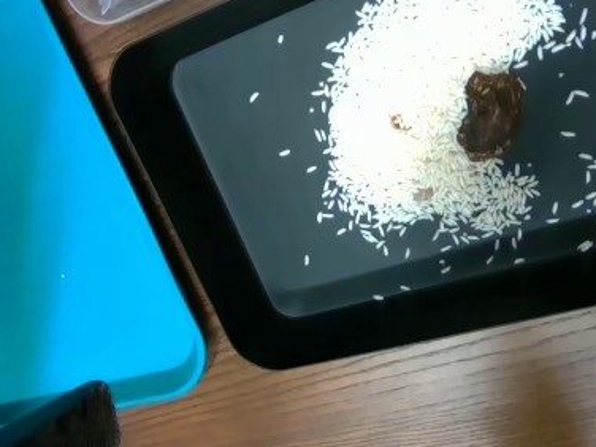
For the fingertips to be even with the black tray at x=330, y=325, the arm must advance 18.8 cm.
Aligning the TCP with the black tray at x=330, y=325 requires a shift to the left.
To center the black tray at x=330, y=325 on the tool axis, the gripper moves 1.9 cm left and 11.7 cm down.
